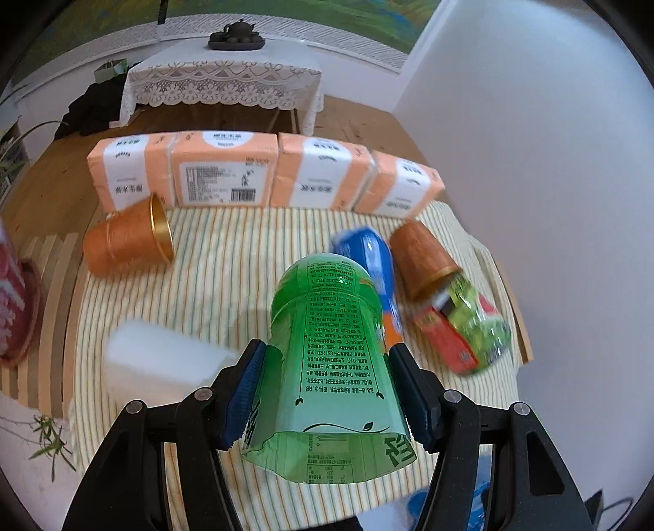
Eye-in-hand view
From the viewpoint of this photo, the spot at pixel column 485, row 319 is 21.5 centimetres away.
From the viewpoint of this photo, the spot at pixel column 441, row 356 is 24.7 centimetres away.
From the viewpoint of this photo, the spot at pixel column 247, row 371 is 8.7 centimetres away.
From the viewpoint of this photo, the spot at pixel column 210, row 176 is 22.9 centimetres away.
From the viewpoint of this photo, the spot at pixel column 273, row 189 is 27.5 centimetres away.
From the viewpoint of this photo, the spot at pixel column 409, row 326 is 28.1 centimetres away.
